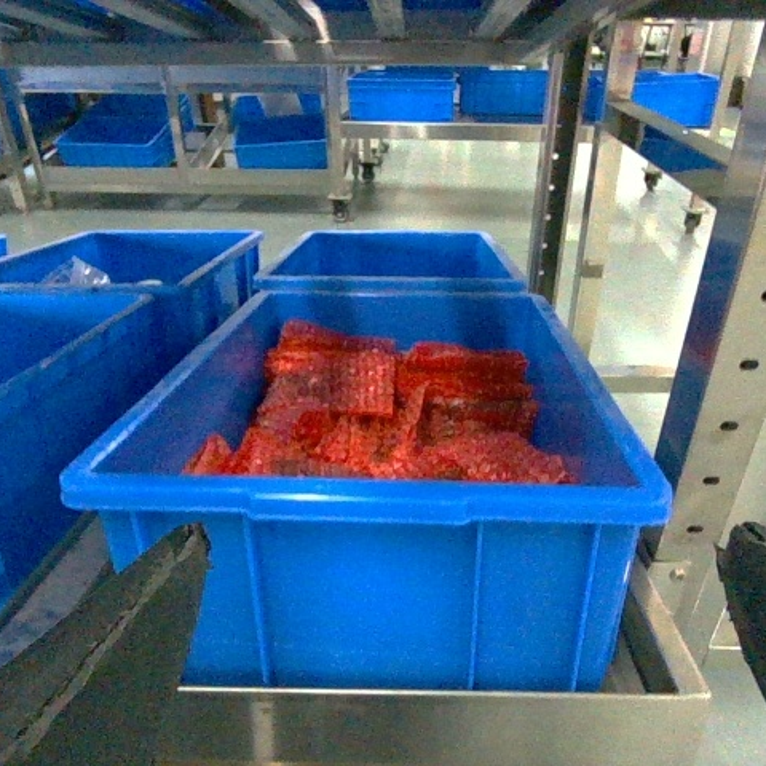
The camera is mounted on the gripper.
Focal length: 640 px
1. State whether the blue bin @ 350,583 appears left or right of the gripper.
Left
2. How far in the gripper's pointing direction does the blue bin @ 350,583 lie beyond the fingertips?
0.195 metres
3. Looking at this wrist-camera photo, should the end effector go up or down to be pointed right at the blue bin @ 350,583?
Down
